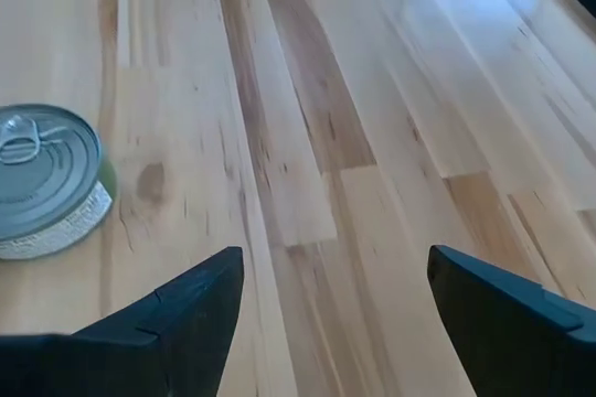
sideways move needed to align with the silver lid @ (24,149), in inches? left by 6.6
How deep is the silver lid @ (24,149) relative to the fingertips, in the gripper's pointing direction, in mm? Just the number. 96
